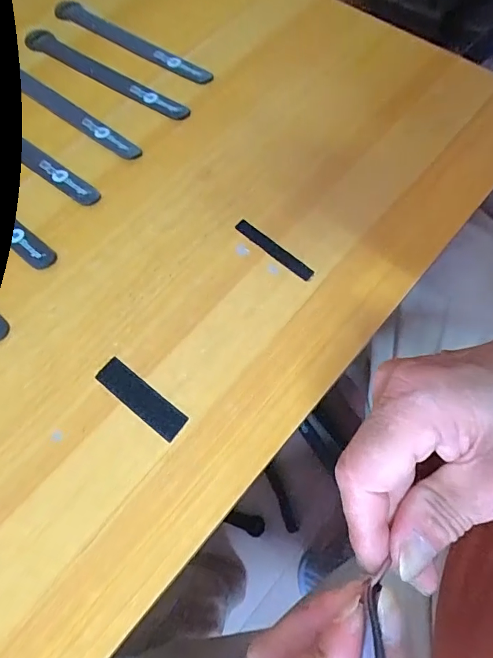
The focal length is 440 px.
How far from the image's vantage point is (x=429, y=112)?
0.390 metres

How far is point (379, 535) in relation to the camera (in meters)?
0.173

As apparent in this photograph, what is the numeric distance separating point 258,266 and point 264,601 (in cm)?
57.8

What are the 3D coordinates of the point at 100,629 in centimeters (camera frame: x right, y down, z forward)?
(-8.1, 16.8, 24.7)

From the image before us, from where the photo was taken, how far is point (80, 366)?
30.5cm

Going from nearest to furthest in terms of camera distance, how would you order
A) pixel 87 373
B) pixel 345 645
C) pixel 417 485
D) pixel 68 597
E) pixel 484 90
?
pixel 345 645 → pixel 417 485 → pixel 68 597 → pixel 87 373 → pixel 484 90

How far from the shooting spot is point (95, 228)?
347 millimetres

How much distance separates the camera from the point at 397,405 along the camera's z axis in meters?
0.166

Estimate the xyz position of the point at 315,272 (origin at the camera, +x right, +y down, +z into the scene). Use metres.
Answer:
(0.051, -0.041, 0.323)

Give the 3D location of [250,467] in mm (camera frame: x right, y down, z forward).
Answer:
(2, 86, 274)

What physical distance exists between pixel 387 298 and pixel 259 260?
97mm

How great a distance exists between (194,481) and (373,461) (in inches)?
5.52

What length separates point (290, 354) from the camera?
0.995 ft

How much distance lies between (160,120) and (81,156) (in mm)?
73

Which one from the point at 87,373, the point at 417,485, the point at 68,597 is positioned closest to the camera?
the point at 417,485

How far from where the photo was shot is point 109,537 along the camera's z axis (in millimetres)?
268

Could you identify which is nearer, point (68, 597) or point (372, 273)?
point (68, 597)

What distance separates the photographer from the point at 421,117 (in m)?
0.388

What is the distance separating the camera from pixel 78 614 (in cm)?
25.1

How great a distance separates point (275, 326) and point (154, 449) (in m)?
0.116

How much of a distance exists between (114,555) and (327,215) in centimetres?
27.5

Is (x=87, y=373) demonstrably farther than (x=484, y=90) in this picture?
No

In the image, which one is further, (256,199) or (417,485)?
(256,199)
